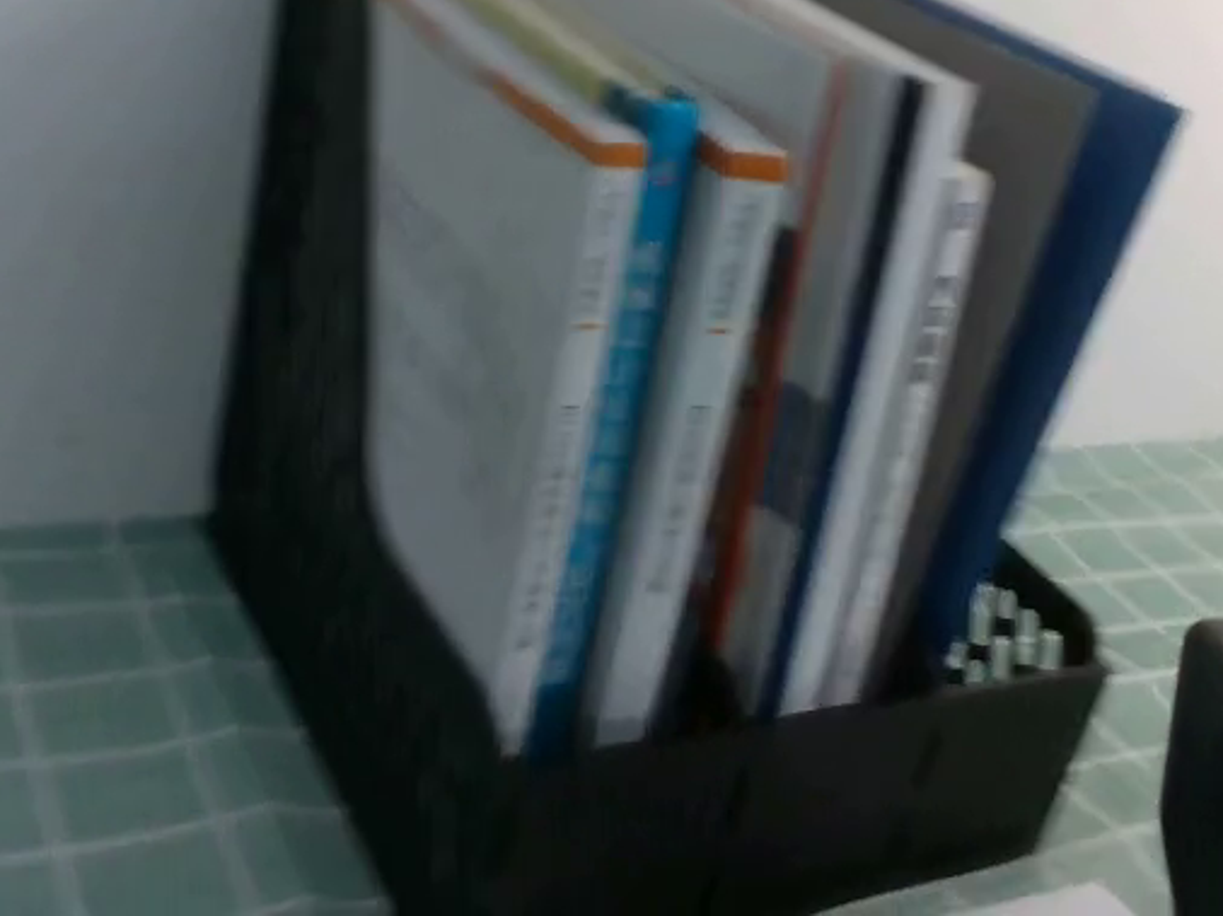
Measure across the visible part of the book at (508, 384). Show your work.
Actual span ≈ 19.9 cm
Opposite edges: (494, 31), (524, 748)
Span in pixels = √((524 - 494)² + (748 - 31)²) = 718 px
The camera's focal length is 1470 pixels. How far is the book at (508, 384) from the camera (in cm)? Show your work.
Distance from the camera = focal length × actual span / span in pixels = 1470 × 19.9 / 718 = 40.7 cm
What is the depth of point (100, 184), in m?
0.521
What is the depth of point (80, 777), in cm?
46.8
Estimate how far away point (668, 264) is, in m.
0.376
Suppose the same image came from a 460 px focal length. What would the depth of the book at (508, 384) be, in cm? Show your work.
Distance from the camera = focal length × actual span / span in pixels = 460 × 19.9 / 718 = 12.7 cm
